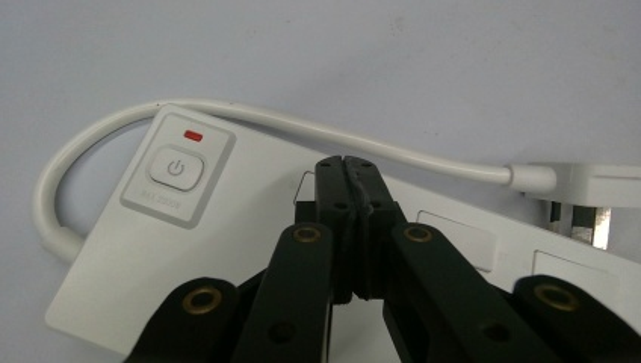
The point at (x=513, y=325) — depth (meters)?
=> ~0.050 meters.
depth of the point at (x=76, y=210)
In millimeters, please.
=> ~136 millimeters.
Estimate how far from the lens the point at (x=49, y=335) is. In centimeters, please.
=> ~12.2 centimeters.
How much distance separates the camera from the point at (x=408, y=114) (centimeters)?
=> ~16.2 centimeters.
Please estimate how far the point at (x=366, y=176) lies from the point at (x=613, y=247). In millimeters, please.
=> ~135 millimeters.
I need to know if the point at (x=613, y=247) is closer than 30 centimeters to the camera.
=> Yes.
